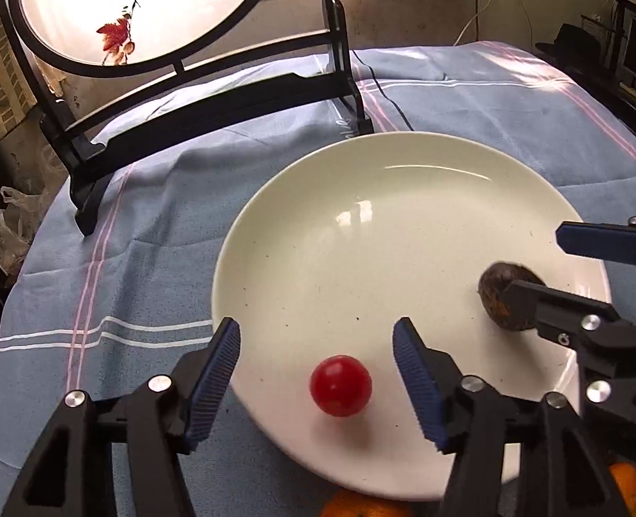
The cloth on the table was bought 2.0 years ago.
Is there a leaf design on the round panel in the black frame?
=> Yes, there is.
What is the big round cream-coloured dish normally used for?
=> It is normally used for serving or holding food.
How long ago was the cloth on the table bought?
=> 2.0 years ago
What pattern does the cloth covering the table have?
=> It is blue with thin white and pink stripes.
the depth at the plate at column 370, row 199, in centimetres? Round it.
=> Close to 23 cm.
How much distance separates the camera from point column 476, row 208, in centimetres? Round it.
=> 21 cm.
